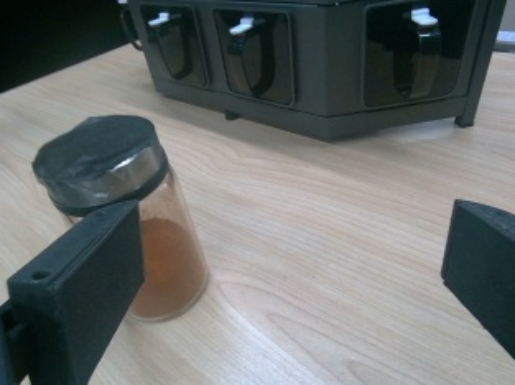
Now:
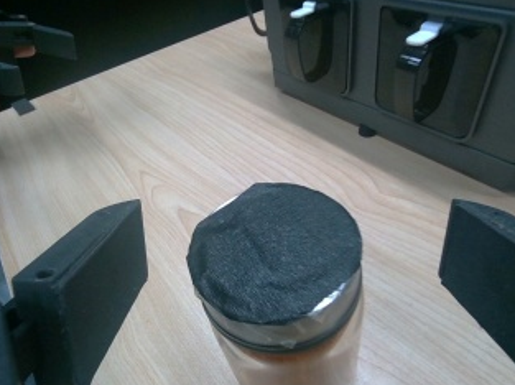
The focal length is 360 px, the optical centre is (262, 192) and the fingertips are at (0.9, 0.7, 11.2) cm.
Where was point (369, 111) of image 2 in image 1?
[226, 96]
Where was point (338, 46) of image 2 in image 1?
[193, 49]
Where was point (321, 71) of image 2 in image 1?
[186, 70]
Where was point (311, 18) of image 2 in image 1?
[167, 26]
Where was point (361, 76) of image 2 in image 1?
[215, 70]
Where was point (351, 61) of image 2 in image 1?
[205, 59]
